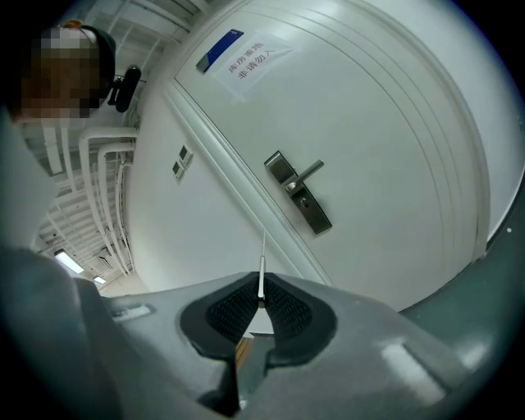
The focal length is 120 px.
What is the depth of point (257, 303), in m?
0.097
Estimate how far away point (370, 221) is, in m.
0.356
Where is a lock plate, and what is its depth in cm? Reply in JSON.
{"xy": [277, 165], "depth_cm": 41.3}
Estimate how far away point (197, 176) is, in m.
0.562
